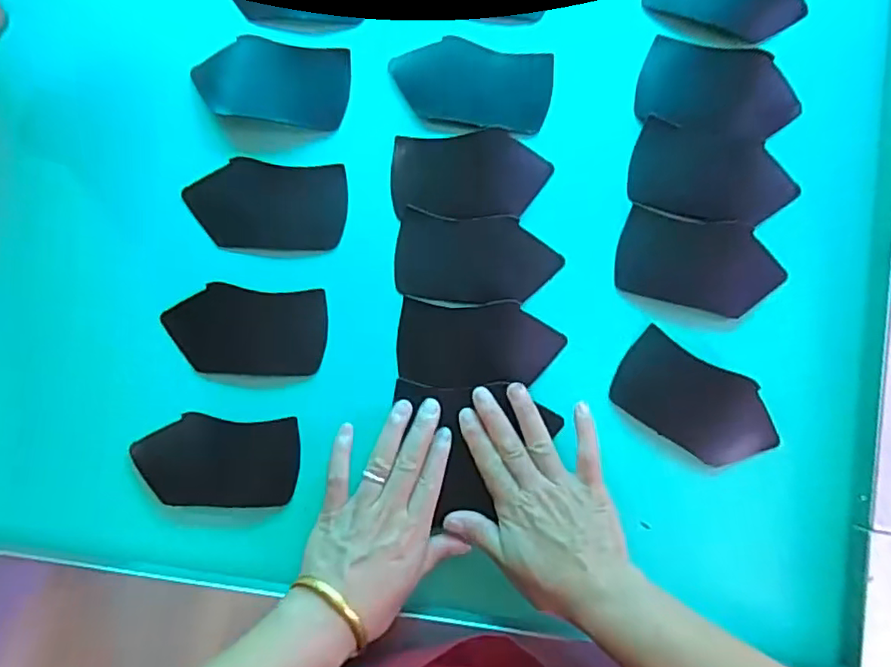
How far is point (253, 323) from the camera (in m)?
0.472
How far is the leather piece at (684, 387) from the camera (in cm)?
46.5
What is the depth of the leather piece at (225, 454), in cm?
47.7
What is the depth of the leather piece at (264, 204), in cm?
48.7
